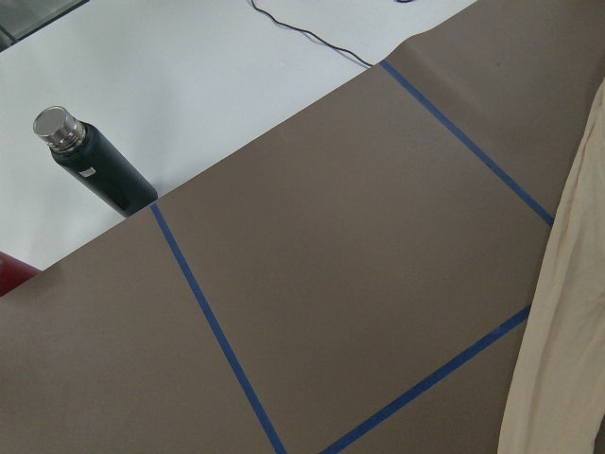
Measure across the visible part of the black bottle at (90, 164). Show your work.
Physical span ≈ 6.6 cm
Endpoints: (79, 179), (109, 142)
Apparent span = √((109 − 79)² + (179 − 142)²) = 48 px
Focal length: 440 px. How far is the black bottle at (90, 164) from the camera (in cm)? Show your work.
Depth = focal length × physical span ÷ apparent span = 440 × 6.6 ÷ 48 = 60.5 cm
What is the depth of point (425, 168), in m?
0.58
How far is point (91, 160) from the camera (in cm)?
59.7
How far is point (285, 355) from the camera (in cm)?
51.2
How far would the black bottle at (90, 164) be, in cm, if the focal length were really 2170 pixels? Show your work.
Depth = focal length × physical span ÷ apparent span = 2170 × 6.6 ÷ 48 = 298.4 cm
